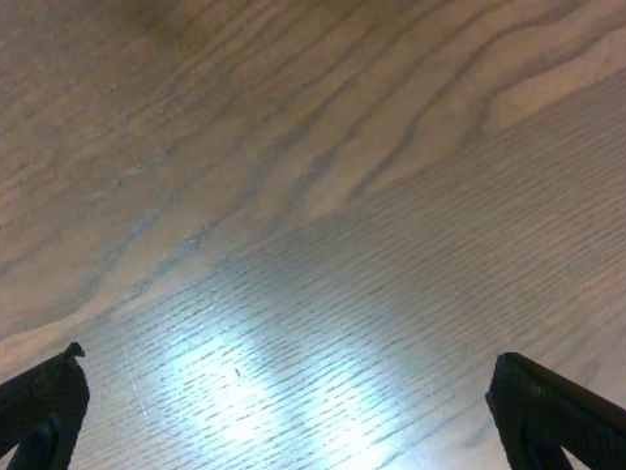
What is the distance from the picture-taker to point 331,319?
0.241 metres

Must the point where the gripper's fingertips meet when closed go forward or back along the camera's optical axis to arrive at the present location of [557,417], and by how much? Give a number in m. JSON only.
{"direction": "back", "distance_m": 0.022}

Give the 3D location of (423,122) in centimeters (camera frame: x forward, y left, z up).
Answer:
(22.0, -5.6, 5.8)

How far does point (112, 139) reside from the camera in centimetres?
20.3

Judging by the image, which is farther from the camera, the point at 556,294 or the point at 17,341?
the point at 556,294

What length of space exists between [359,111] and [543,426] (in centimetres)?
16.8

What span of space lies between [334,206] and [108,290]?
5.09 inches

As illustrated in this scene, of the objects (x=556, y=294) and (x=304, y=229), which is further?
(x=556, y=294)

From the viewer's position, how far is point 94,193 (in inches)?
8.20

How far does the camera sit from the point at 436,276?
24.2 centimetres

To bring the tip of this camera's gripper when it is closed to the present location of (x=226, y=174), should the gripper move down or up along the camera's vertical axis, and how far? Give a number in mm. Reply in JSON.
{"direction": "up", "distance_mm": 65}

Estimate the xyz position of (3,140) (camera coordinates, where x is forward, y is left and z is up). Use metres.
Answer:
(0.197, 0.153, 0.047)

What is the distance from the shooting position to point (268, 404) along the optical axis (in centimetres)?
24.9

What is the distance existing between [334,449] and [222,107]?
0.695 feet

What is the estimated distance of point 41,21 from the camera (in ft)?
0.612

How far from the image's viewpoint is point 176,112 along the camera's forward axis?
20.4 centimetres

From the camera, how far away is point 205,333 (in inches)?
9.20

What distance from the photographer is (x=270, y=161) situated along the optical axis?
215 millimetres

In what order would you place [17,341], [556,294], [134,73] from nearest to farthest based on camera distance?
[134,73], [17,341], [556,294]

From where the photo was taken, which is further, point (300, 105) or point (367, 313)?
point (367, 313)

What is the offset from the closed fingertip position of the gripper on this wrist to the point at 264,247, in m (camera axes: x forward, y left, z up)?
(0.131, 0.020, 0.028)

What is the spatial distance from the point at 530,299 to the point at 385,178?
114 mm

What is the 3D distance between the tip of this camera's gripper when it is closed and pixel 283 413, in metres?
0.174

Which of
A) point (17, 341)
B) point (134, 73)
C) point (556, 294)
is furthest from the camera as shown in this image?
point (556, 294)

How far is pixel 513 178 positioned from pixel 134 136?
198 mm

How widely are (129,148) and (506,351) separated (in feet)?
0.793

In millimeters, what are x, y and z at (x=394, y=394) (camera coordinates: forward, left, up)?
(258, -49, -96)
